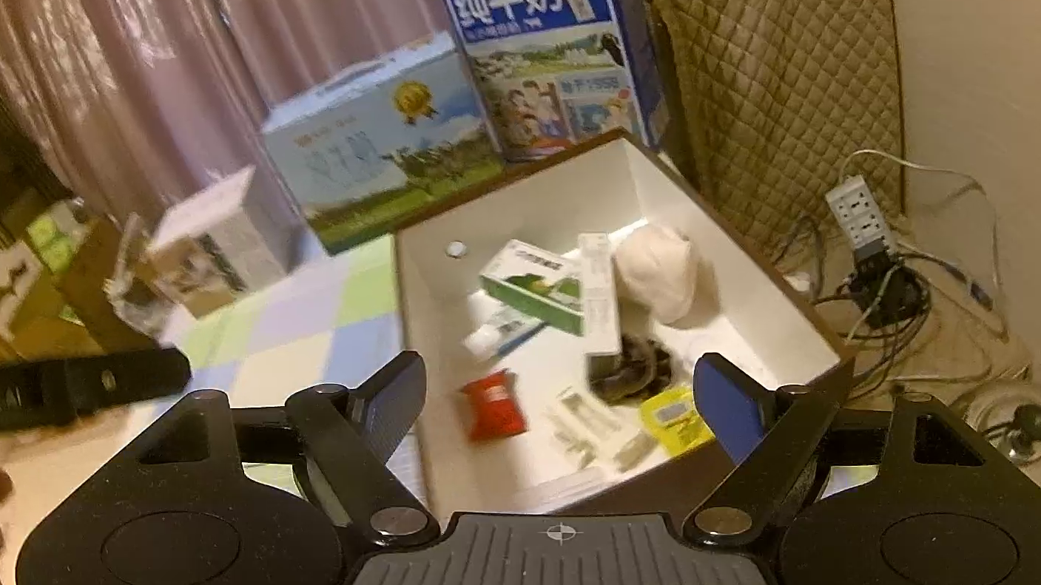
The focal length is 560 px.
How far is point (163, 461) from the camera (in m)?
0.062
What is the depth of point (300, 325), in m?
0.626
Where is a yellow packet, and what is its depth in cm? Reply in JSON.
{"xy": [673, 417], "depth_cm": 39.0}
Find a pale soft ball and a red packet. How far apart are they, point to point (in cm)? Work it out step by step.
Pale soft ball: pixel (658, 273), depth ≈ 44.1 cm
Red packet: pixel (496, 406), depth ≈ 44.0 cm
Difference in the image plane ≈ 17.3 cm
Depth difference = 44.1 - 44.0 = 0.1 cm
Straight-line distance = √(difference in the image plane² + depth difference²) = √(17.3² + 0.1²) = 17.3 cm
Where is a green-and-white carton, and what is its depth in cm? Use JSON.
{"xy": [536, 284], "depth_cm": 50.6}
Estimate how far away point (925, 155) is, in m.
0.795
